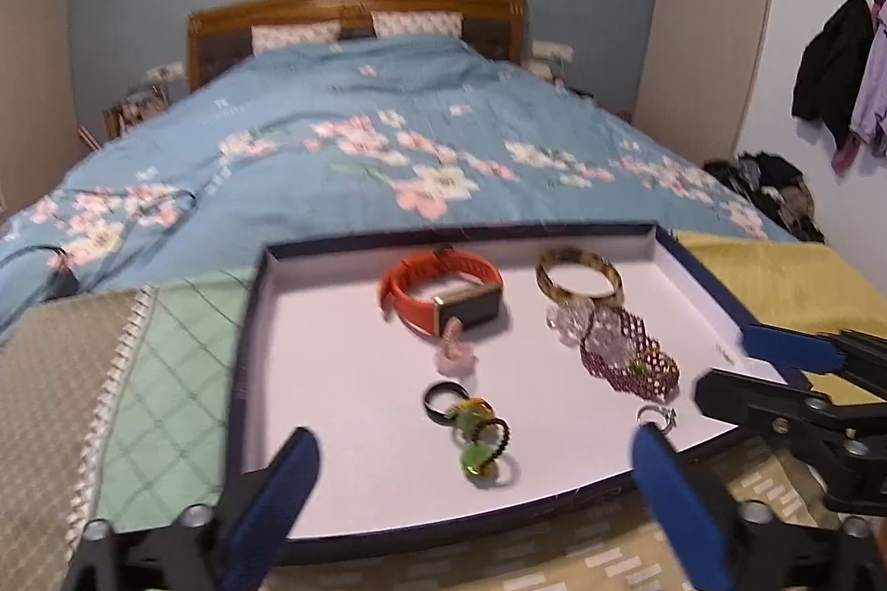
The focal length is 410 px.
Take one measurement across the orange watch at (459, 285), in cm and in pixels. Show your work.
Actual size ≈ 6.8 cm
Edge pixels: (393, 307), (499, 273)
Apparent size = √((499 − 393)² + (307 − 273)²) = 111 px
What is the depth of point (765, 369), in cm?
21.7
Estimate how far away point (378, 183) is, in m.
0.486
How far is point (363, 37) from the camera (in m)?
1.622
